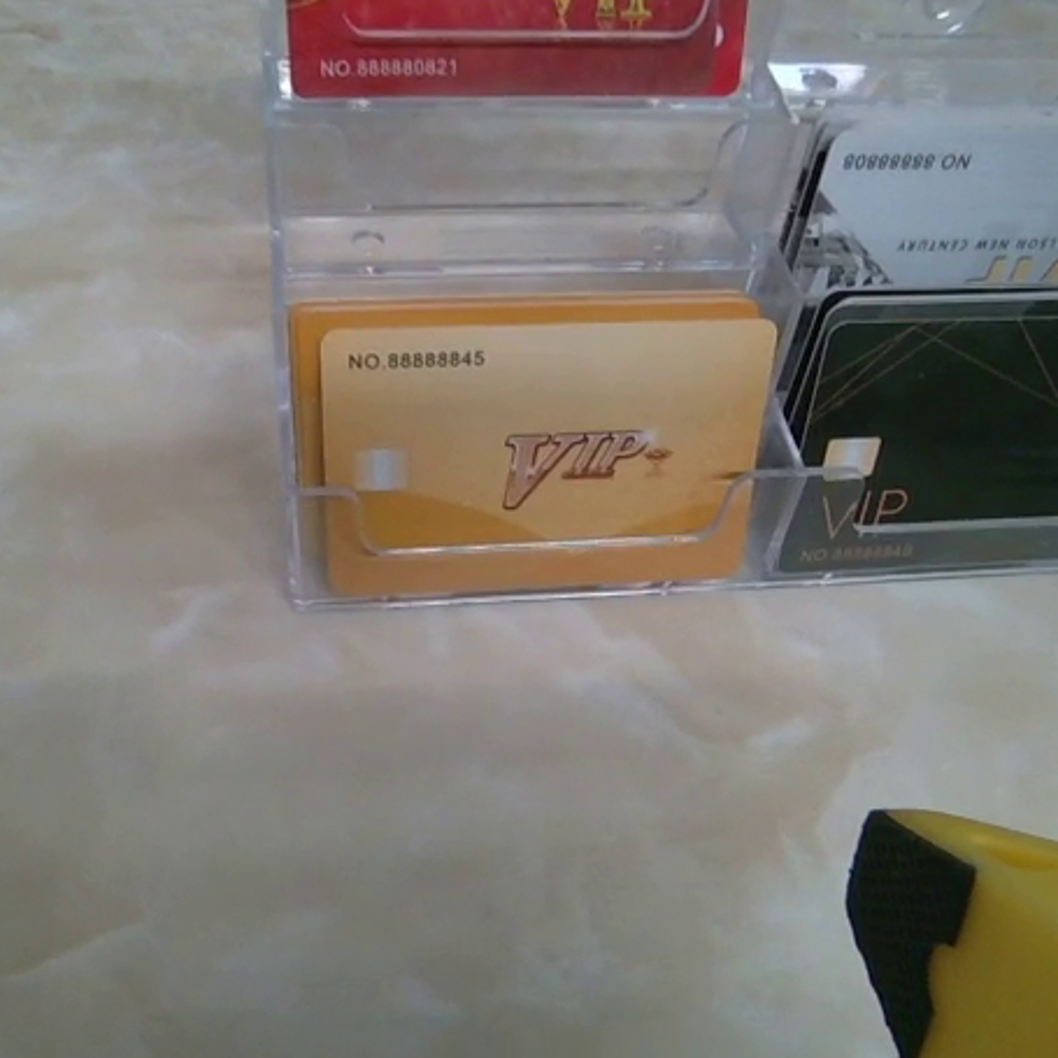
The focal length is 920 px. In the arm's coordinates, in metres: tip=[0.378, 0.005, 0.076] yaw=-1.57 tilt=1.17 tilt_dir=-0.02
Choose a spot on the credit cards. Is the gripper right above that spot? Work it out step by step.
Credit cards: pixel (540, 452)
Spot straight below the gripper: (375, 1004)
Gap right in the image ≈ 0.027 m
Gap up in the image ≈ 0.089 m
Image right, in the arm's axes = (cos(yaw), sin(yaw)) = (cos(-1.57), sin(-1.57)) = (0.001, -1.000)
Image up, in the arm's axes = (-sin(yaw), cos(yaw)) = (1.000, 0.001)
Move = gap right × image right + gap up × image up = 0.027 × (0.001, -1.000) + 0.089 × (1.000, 0.001) = (0.089, -0.027) m
New position = tip + move = (0.378, 0.005) + (0.089, -0.027) = (0.467, -0.022) m
Length of the move = √(0.089² + (-0.027)²) = 0.093 m
Lined up (within 0.02 m)? 0.093 ≥ 0.02, so no
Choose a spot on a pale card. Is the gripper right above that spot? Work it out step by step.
Pale card: pixel (982, 184)
Spot straight below the gripper: (375, 1004)
Gap right in the image ≈ 0.108 m
Gap up in the image ≈ 0.126 m
Image right, in the arm's axes = (cos(yaw), sin(yaw)) = (cos(-1.57), sin(-1.57)) = (0.001, -1.000)
Image up, in the arm's axes = (-sin(yaw), cos(yaw)) = (1.000, 0.001)
Move = gap right × image right + gap up × image up = 0.108 × (0.001, -1.000) + 0.126 × (1.000, 0.001) = (0.126, -0.108) m
New position = tip + move = (0.378, 0.005) + (0.126, -0.108) = (0.504, -0.103) m
Length of the move = √(0.126² + (-0.108)²) = 0.166 m
Lined up (within 0.02 m)? 0.166 ≥ 0.02, so no
